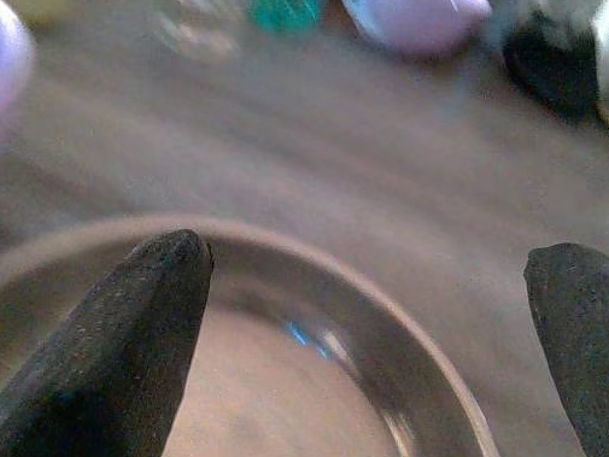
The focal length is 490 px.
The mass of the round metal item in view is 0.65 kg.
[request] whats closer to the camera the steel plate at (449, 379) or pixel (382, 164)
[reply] the steel plate at (449, 379)
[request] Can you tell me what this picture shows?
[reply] A blurry close-up from a gripper shows two dark fingers over a shiny round metal plate on a brownish-grey surface, with purple, teal, black and other blurred items along the top edge.
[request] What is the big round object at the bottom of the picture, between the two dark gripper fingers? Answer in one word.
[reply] Plate
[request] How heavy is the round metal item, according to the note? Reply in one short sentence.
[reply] It has a mass of 0.65 kg.
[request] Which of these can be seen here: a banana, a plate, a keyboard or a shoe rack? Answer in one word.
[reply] Plate
